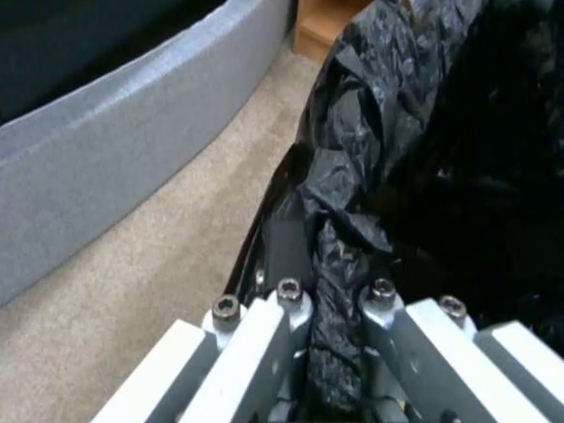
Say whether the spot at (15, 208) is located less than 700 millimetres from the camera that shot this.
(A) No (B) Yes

B

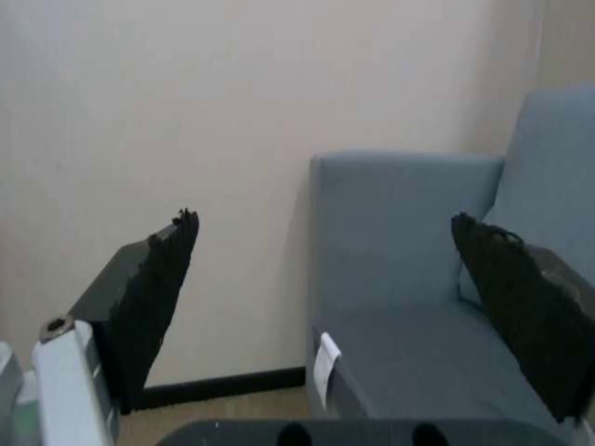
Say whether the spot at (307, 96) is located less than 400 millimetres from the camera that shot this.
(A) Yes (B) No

B

